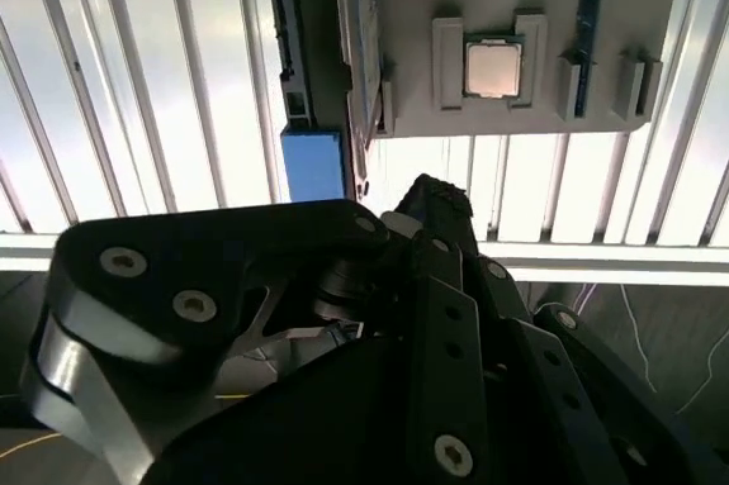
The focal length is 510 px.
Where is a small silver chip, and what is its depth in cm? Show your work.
Location: (495, 60)
Edges: (491, 98), (494, 40)
Apparent span = √((494 - 491)² + (98 - 40)²) = 58 px
Physical span ≈ 3.3 cm
Depth = focal length · physical span / apparent span = 510 · 3.3 / 58 = 29.0 cm
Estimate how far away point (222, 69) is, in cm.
31.9
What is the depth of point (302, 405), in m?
0.070
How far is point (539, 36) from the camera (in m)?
0.285
